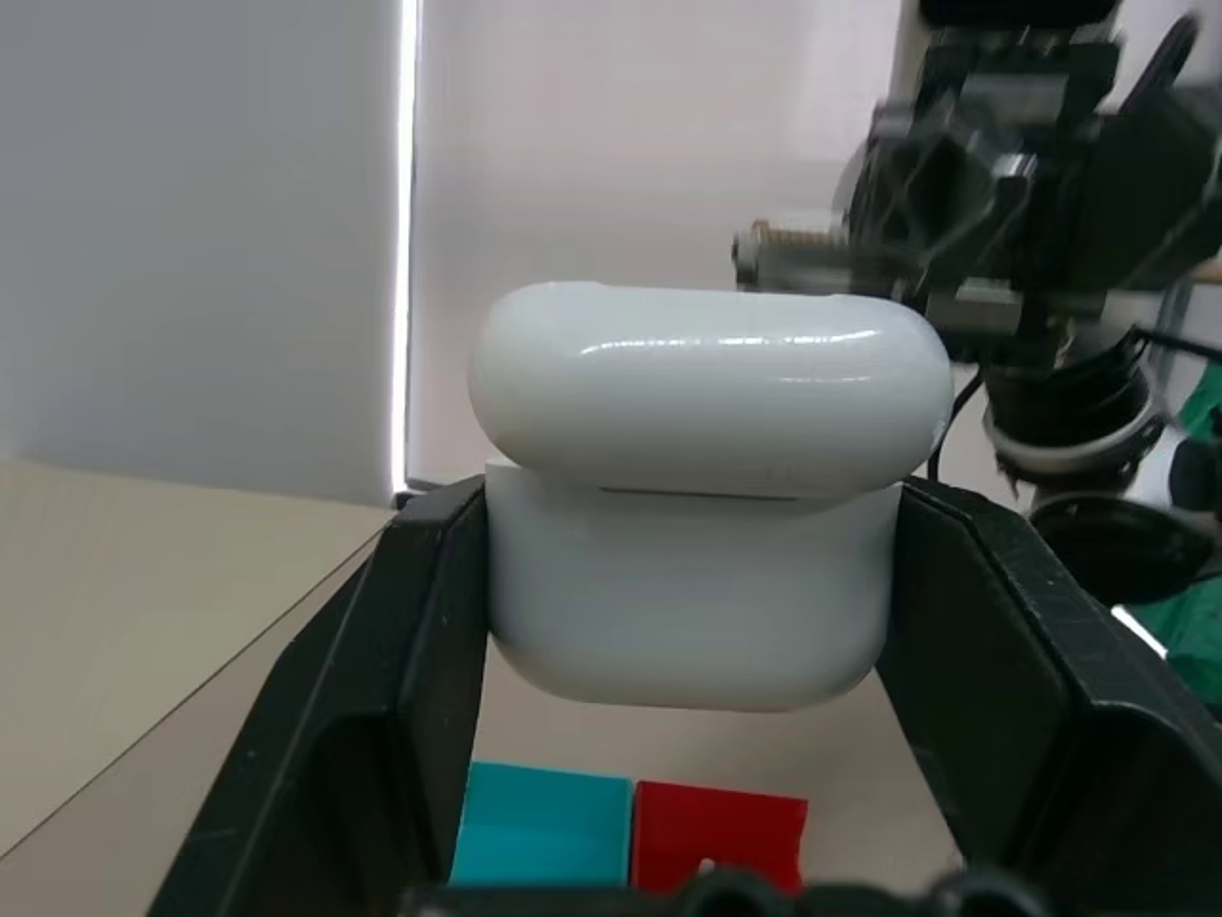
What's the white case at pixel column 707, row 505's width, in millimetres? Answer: 50 mm
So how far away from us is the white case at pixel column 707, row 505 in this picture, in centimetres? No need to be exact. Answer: 9 cm
